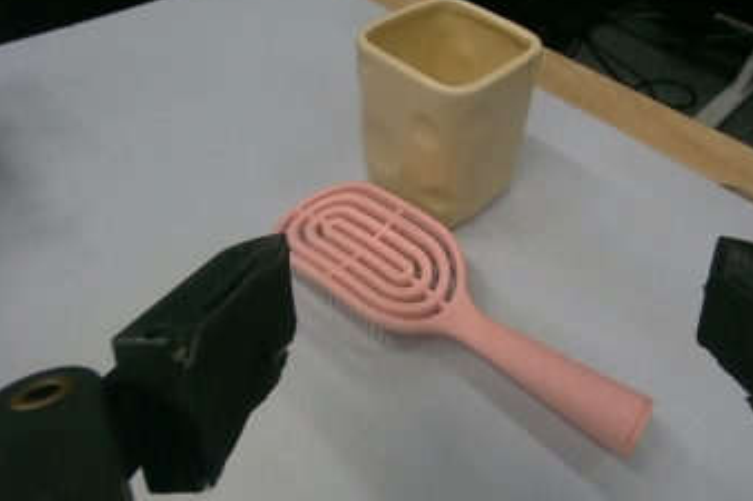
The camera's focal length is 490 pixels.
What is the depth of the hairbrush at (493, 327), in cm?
25.8
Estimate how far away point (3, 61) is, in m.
0.41
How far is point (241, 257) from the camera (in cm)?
7.9
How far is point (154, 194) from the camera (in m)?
0.32
